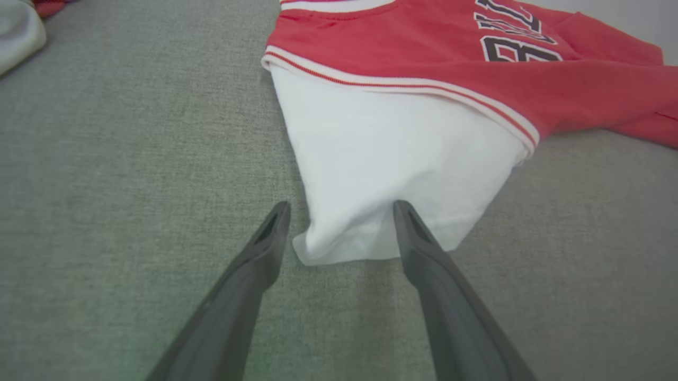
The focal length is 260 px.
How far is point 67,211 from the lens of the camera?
0.093m

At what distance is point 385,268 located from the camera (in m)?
0.110

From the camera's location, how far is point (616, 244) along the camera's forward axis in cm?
14.3

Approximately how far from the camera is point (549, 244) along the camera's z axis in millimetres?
133

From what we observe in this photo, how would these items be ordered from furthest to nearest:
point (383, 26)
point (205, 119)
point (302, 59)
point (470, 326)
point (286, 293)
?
point (383, 26) → point (302, 59) → point (205, 119) → point (286, 293) → point (470, 326)

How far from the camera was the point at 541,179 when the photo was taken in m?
0.153

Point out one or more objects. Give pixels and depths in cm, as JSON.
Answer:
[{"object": "white sleeve", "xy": [392, 174], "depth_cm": 11.3}]

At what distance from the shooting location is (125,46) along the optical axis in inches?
5.33

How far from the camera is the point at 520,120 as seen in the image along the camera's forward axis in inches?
5.55

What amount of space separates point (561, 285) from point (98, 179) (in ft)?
0.717

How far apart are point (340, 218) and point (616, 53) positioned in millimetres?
341

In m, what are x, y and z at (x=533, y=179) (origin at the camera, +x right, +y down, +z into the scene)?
(0.117, -0.014, 0.151)

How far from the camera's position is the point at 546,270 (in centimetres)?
12.6

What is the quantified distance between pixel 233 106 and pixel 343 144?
0.198 feet

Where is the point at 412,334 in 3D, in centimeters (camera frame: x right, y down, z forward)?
(2.9, 5.3, 10.1)

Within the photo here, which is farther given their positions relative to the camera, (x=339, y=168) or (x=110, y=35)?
(x=110, y=35)

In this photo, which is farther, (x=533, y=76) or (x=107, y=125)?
(x=533, y=76)

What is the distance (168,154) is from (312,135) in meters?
0.065
